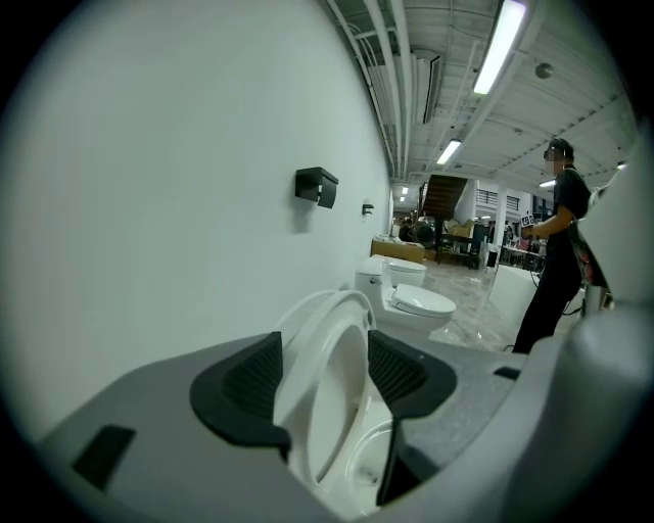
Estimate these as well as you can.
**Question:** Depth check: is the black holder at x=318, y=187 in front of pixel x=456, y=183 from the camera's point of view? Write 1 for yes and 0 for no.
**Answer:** 1

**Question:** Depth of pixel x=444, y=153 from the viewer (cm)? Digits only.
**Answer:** 217.4

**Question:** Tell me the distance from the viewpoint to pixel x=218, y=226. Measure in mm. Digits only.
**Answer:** 302

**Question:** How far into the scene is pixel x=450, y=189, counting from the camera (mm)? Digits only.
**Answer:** 3578

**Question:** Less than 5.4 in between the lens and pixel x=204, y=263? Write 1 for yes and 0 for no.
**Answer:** 0

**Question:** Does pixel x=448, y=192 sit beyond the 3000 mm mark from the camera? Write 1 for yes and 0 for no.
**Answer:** 1

